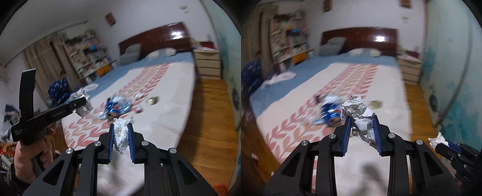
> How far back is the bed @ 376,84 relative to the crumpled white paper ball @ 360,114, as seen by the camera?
523 mm
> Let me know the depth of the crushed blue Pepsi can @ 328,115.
342 mm
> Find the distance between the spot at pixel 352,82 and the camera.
689 mm
